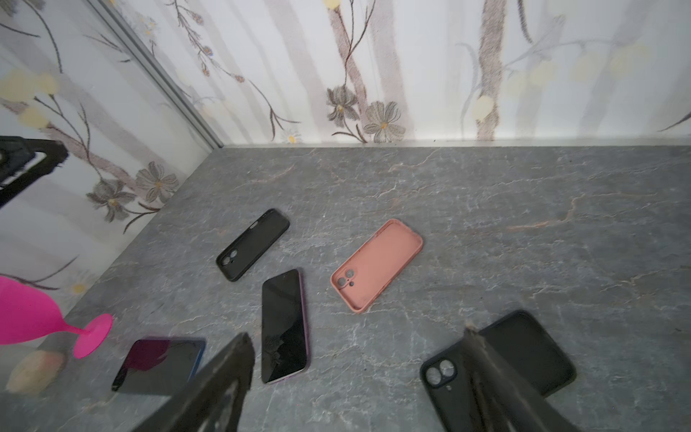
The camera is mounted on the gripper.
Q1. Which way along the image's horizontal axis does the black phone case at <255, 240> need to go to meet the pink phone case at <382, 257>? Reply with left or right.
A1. right

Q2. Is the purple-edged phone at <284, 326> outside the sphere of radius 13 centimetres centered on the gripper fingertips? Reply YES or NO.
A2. YES

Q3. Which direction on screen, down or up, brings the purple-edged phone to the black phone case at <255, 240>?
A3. up

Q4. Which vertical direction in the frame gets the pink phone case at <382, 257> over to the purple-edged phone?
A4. down

